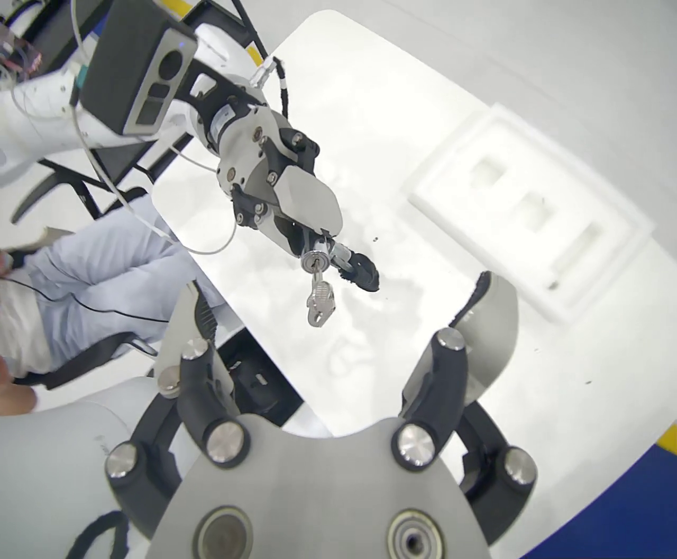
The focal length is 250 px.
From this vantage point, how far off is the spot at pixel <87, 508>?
Somewhere near 22.4 cm.
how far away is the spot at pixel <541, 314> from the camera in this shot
37.6 cm from the camera.
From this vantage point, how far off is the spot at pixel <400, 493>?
4.9 cm or so.
